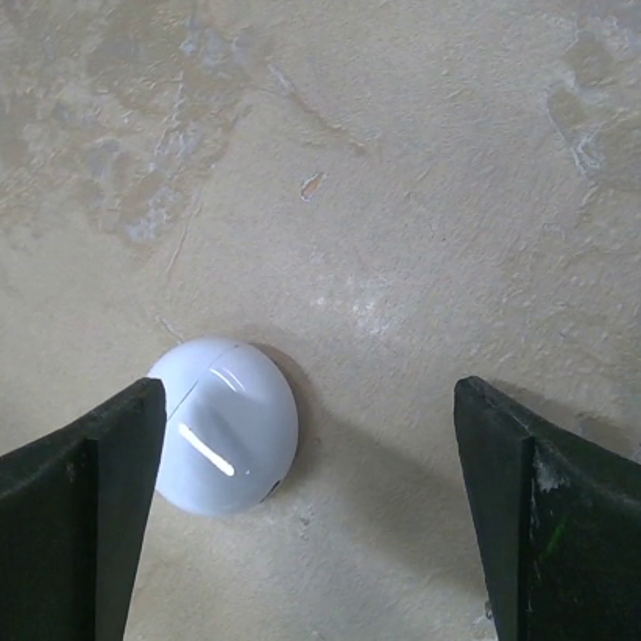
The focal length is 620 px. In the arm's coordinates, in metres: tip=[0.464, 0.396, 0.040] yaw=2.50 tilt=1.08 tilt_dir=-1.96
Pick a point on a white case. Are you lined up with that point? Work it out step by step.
White case: pixel (223, 424)
Where the gripper would land if it went straight down: (343, 391)
Gap right in the picture ≈ -0.025 m
Gap up in the picture ≈ -0.009 m
Picture right, in the arm's axes = (cos(yaw), sin(yaw)) = (cos(2.50), sin(2.50)) = (-0.801, 0.598)
Picture up, in the arm's axes = (-sin(yaw), cos(yaw)) = (-0.598, -0.801)
Move = gap right · picture right + gap up · picture up = -0.025 · (-0.801, 0.598) + (-0.009) · (-0.598, -0.801) = (0.025, -0.008) m
Target = tip + move = (0.464, 0.396) + (0.025, -0.008) = (0.489, 0.388) m
Distance to move = √(0.025² + (-0.008)²) = 0.026 m
Lined up (within 0.02 m)? 0.026 ≥ 0.02, so no
